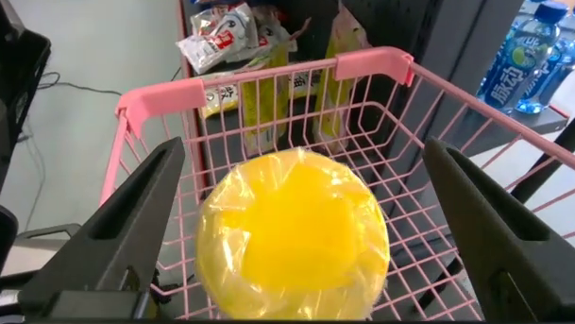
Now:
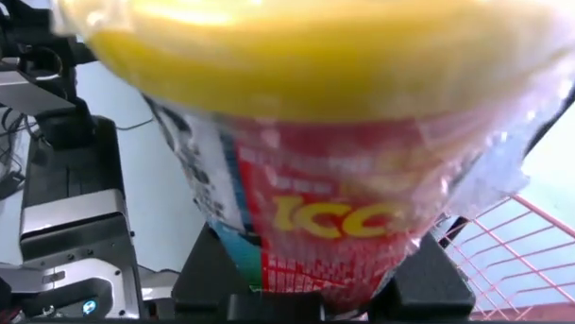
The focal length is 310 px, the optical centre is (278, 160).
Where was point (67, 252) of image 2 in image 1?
out of view
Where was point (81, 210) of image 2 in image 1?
out of view
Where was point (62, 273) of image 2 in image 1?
out of view
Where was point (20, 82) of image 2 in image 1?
out of view
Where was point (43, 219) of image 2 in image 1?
out of view
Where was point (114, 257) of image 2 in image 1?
out of view
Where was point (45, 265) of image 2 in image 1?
out of view
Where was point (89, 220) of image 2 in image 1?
out of view
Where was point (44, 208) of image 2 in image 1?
out of view
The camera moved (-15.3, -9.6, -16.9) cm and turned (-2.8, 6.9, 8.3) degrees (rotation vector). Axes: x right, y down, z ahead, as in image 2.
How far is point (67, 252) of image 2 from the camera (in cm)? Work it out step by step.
Match in image 1: out of view, so can't triangulate
Estimated depth: about 43.0 cm
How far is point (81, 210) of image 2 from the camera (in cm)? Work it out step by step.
Match in image 1: out of view, so can't triangulate
Estimated depth: about 47.3 cm
